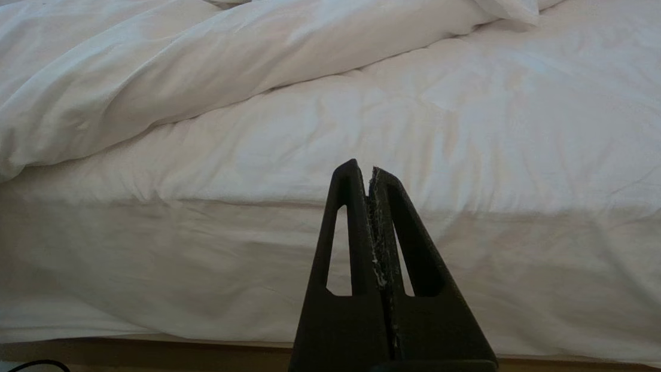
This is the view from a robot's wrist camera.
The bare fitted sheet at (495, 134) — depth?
That's 15.6 in.
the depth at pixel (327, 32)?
About 17.5 in from the camera.
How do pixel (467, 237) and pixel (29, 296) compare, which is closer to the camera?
That's pixel (467, 237).
